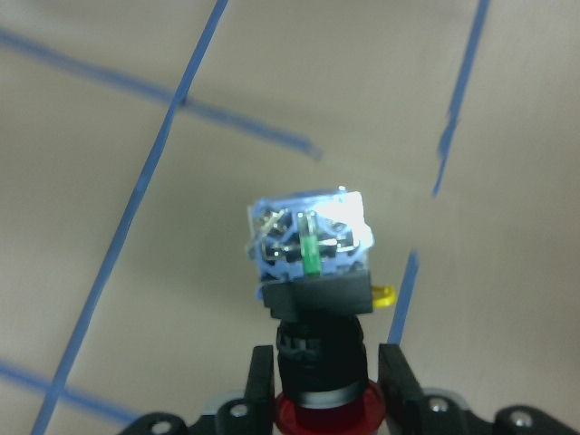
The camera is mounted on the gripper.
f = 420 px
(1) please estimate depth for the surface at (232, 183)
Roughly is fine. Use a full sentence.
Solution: In camera coordinates, the surface at (232, 183) has a depth of 36 centimeters.
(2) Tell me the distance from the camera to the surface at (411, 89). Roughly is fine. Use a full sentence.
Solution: Seen from the camera, the surface at (411, 89) lies at a depth of 39 centimeters.
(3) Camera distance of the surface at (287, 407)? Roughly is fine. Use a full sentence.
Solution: The distance from the camera to the surface at (287, 407) is 13 centimeters.
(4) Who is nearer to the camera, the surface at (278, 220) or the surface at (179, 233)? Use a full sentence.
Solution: Of the surface at (278, 220) and the surface at (179, 233), the lower depth value goes to the surface at (278, 220).
